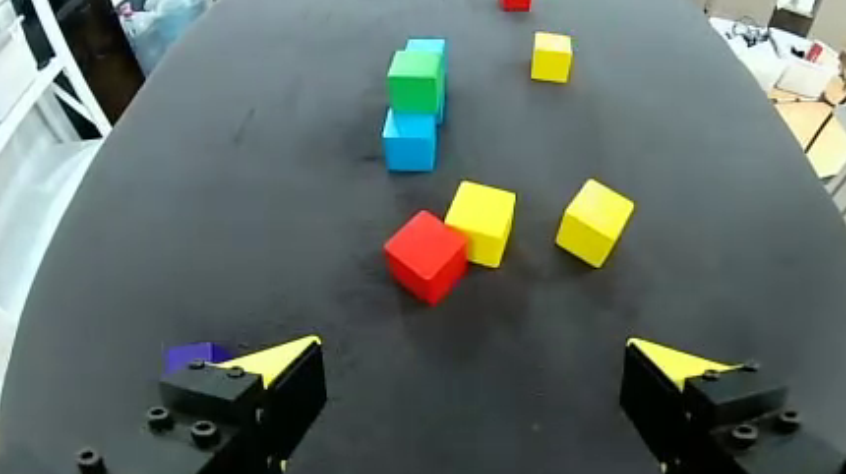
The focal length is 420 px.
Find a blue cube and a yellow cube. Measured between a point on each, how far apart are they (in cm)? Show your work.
Blue cube: pixel (410, 140), depth ≈ 24.8 cm
Yellow cube: pixel (481, 213), depth ≈ 21.1 cm
Gap across the image ≈ 6.0 cm
Depth gap = 24.8 − 21.1 = 3.7 cm
Distance = √(gap across the image² + depth gap²) = √(6.0² + 3.7²) = 7.0 cm
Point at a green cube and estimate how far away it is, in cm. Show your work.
Position in the image: (416, 77)
Edge pixels: (388, 82), (441, 82)
Span in the image = 441 − 388 = 53 px
Real span ≈ 3.2 cm
Depth = focal length × real span / span in the image = 420 × 3.2 / 53 = 25.4 cm
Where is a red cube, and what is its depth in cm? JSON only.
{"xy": [427, 258], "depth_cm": 19.4}
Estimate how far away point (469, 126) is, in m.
0.297
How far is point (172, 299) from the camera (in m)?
0.199
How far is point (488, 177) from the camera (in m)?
0.266
